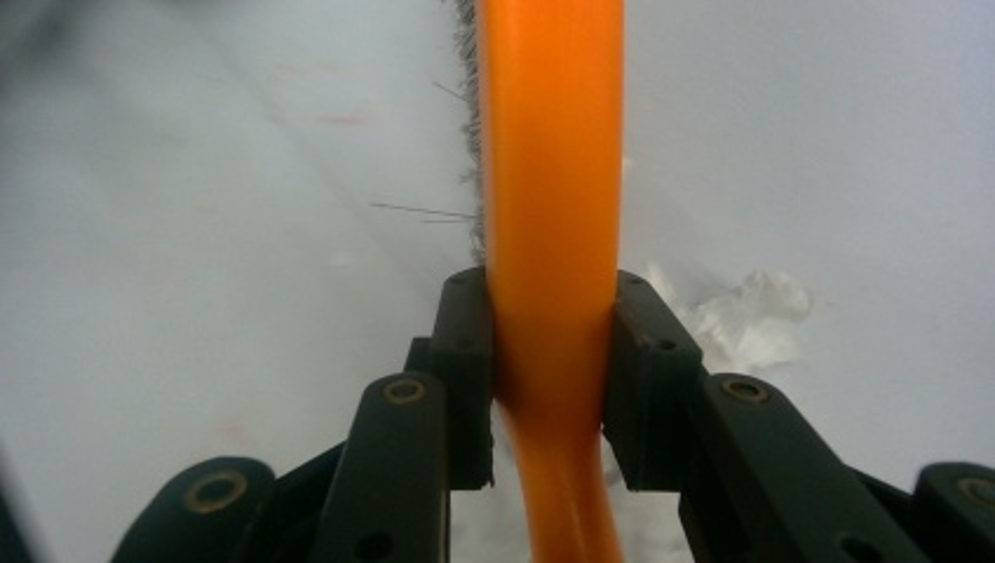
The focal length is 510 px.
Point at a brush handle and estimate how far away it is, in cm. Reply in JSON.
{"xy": [547, 41], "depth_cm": 7.6}
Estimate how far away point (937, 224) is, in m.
0.137
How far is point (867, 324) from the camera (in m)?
0.140
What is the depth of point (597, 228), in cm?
8.4
